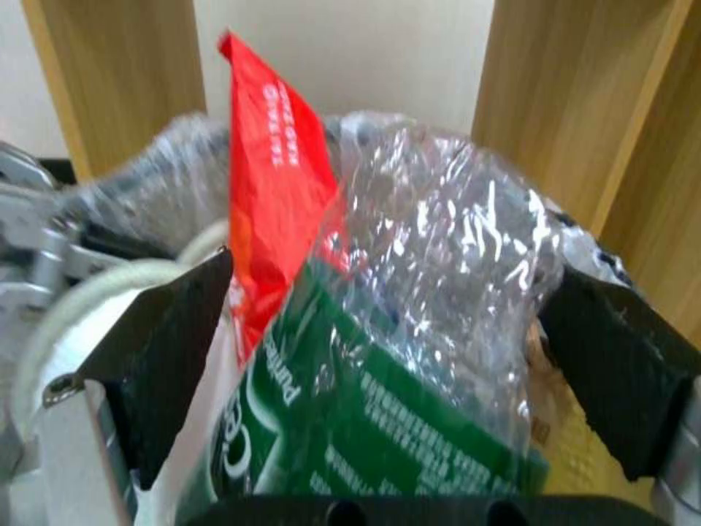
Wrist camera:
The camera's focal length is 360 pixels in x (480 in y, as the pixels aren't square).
Query: 0.68 m: is pixel (123, 71) farther than that from the camera? Reply YES or NO.
Result: NO
Query: From this vantage point, how far off is pixel (125, 137) in meters? Tell me briefly.
Result: 0.384 m.
Query: From pixel (123, 71), how far is pixel (487, 136) in meters? Tell me briefly.
Result: roughly 0.586 m
Query: Need depth of pixel (142, 41) from the camera. Report lengths in meters. Tell me briefly.
Result: Close to 0.402 m.
Query: Which is closest to the camera between pixel (558, 198) and pixel (647, 117)? Tell me briefly.
Result: Looks like pixel (647, 117).
Query: Does pixel (125, 35) fall at a range of less than 0.16 m from the camera? Reply YES or NO.
Result: NO
Query: Give me the depth of pixel (487, 136). Report lengths in meters. Tell me briefly.
Result: The depth is 0.675 m.
